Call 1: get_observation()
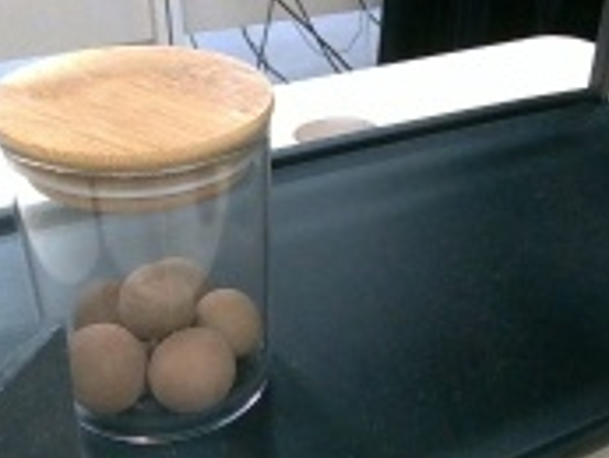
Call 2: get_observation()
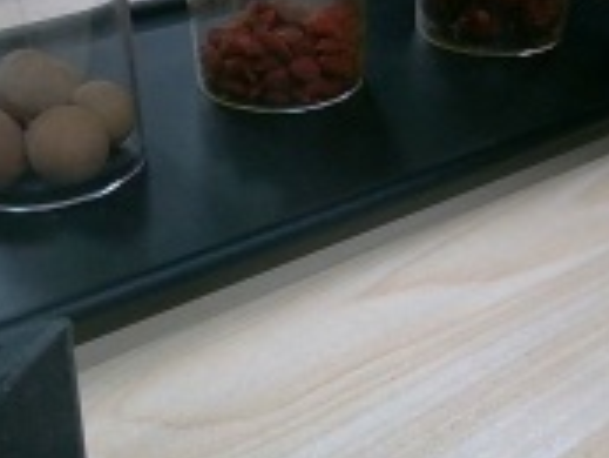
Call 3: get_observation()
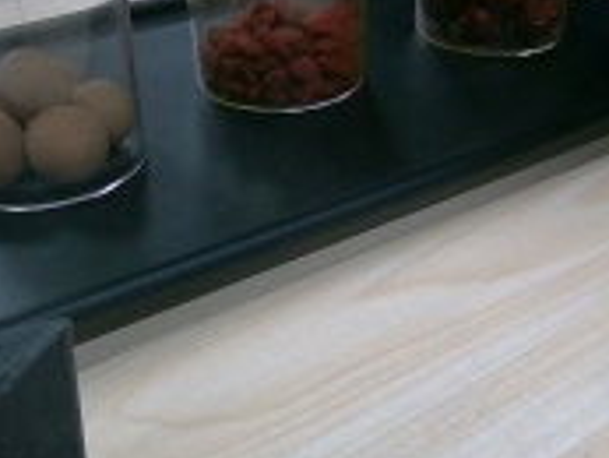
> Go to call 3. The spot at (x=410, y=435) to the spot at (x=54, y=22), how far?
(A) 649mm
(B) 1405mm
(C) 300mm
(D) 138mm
(D)
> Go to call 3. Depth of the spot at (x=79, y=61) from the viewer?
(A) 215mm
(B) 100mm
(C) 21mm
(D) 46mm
(A)
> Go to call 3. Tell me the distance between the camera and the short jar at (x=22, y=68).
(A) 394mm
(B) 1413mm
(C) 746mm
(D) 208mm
(D)
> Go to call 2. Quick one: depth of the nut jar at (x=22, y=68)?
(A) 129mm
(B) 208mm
(B)
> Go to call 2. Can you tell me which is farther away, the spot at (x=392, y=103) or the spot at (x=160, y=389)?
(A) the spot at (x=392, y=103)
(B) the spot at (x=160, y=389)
(A)
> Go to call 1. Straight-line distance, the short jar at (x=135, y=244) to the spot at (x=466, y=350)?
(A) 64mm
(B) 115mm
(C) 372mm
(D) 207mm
(B)
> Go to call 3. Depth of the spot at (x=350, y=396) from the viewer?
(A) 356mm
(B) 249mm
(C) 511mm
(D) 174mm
(D)
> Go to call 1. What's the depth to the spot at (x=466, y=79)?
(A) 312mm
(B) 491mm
(B)
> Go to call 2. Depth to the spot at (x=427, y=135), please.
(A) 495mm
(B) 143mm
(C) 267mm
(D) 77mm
(C)
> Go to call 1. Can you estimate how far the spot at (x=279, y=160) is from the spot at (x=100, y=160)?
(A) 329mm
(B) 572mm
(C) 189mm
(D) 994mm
(C)
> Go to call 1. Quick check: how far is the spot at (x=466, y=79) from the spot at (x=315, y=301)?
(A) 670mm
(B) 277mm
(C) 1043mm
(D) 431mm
(B)
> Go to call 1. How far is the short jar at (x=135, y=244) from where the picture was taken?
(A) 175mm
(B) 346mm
(A)
